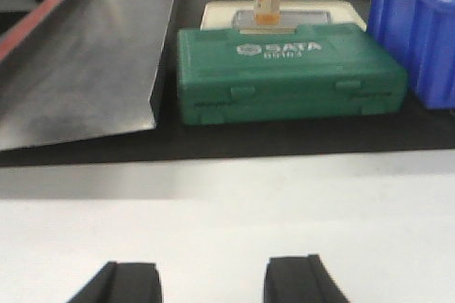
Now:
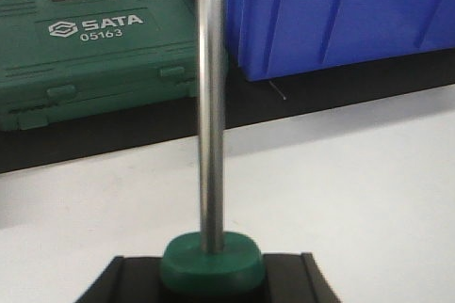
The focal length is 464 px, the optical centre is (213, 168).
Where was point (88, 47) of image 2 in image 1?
[270, 62]
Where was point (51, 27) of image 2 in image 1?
[239, 48]
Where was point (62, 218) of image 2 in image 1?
[226, 200]
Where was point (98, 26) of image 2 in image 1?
[280, 49]
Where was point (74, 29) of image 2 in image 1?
[259, 50]
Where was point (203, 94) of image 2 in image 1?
moved
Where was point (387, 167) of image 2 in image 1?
out of view
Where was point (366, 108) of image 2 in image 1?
out of view
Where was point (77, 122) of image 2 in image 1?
[250, 126]
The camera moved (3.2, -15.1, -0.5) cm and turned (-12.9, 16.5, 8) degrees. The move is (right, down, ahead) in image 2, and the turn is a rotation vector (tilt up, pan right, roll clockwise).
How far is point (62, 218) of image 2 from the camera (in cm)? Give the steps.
Match in image 1: (226, 200)
Lens distortion: small
Without the rotation = (226, 200) rotated by (12.9, -16.5, -8) degrees = (86, 101)
Shift in y = 101 - 218 = -117 px
Pixels from centre = 101 - 168 = -67 px
Depth = (focal length * move down - pixels from centre * move ahead) / shift = (464 * (-15.1) - (-67) * (-0.5)) / (-117) = (-7006.4 - 33.5) / (-117) = -7039.9 / (-117) = 60.2 cm
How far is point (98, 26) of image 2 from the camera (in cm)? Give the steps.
Match in image 1: (280, 49)
Lens distortion: small
Without the rotation = (280, 49) rotated by (12.9, -16.5, -8) degrees = (118, -72)
Shift in y = -72 - 26 = -98 px
Pixels from centre = -72 - 168 = -240 px
Depth = (focal length * move down - pixels from centre * move ahead) / shift = (464 * (-15.1) - (-240) * (-0.5)) / (-98) = (-7006.4 - 120) / (-98) = -7126.4 / (-98) = 72.7 cm
